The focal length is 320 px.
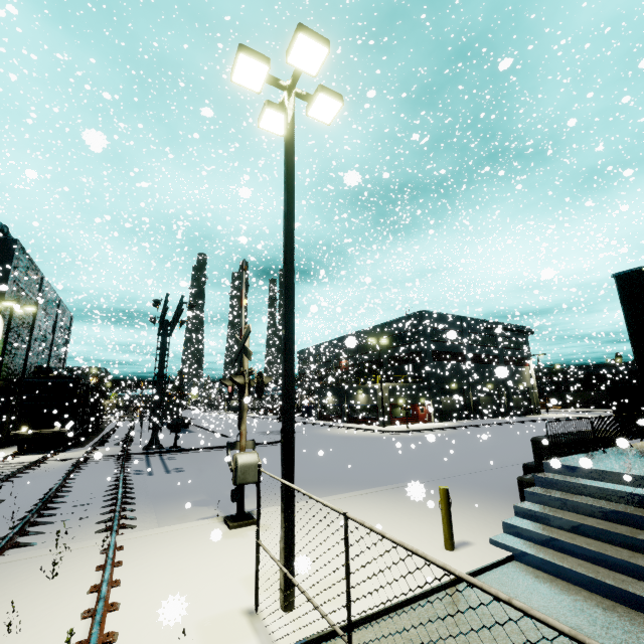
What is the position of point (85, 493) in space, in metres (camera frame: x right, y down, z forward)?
(-8.68, 6.28, 11.79)

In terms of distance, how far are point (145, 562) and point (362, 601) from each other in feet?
14.2

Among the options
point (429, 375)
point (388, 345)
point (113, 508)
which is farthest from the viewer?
point (388, 345)

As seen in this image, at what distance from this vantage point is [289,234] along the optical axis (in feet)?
20.4

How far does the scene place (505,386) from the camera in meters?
49.7

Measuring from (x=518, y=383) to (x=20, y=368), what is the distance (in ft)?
206

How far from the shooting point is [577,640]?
1.45 m

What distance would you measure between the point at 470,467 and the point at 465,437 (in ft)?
43.6

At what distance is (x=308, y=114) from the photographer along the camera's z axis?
25.2 feet

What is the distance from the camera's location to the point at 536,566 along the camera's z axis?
6.02m

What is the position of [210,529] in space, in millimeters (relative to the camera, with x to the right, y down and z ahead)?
(-2731, 5105, 7910)

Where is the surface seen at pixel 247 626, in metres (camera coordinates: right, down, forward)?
(-1.04, 4.21, 4.45)

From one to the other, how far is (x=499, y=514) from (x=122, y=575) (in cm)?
877

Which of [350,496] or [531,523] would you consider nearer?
[531,523]

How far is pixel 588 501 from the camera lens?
6.77 metres

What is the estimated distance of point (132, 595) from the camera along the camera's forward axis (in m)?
5.25

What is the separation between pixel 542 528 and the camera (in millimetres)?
6668

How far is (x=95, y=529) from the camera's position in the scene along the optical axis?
27.0ft

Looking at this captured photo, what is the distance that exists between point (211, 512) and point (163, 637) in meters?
6.05

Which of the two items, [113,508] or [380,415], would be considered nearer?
[113,508]

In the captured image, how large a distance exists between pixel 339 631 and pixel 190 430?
149ft

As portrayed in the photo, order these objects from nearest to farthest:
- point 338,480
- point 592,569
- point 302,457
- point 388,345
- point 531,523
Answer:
point 592,569 → point 531,523 → point 338,480 → point 302,457 → point 388,345

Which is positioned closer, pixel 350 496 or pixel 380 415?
pixel 350 496
